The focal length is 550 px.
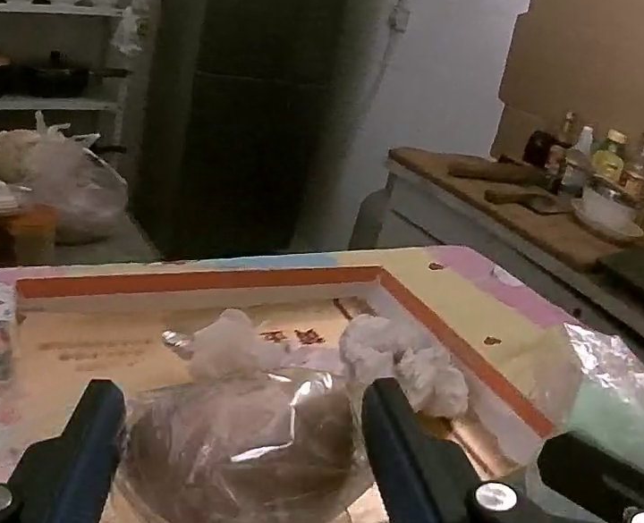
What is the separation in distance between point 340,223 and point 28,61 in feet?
4.640

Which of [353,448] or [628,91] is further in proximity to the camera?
[628,91]

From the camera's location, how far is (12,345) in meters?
0.249

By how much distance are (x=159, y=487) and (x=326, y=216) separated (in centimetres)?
228.9

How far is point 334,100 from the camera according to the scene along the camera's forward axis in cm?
225.7

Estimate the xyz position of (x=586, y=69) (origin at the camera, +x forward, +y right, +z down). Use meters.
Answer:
(1.382, 0.775, -0.536)

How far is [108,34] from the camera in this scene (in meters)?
1.828

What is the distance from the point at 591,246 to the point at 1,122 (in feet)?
6.180

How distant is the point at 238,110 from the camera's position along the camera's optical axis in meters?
1.909

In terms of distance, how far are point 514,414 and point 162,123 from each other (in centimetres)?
189.7

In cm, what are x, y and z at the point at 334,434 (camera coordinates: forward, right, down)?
(11.2, 0.3, 3.6)

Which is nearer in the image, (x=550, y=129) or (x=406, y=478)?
(x=406, y=478)

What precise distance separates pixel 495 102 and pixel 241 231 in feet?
3.601

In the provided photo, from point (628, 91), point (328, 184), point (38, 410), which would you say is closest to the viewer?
point (38, 410)

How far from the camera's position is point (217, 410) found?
10.6 cm

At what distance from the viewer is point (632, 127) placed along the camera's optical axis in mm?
1297

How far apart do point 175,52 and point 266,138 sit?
47.0cm

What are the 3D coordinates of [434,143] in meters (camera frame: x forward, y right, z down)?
(1.905, 0.406, -0.415)

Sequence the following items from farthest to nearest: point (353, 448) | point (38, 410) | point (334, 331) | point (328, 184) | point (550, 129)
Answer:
point (328, 184), point (550, 129), point (334, 331), point (38, 410), point (353, 448)

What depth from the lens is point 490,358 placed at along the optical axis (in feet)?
1.434

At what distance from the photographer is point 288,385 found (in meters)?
0.114

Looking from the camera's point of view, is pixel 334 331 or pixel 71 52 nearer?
pixel 334 331

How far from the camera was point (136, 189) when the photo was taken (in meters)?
2.211
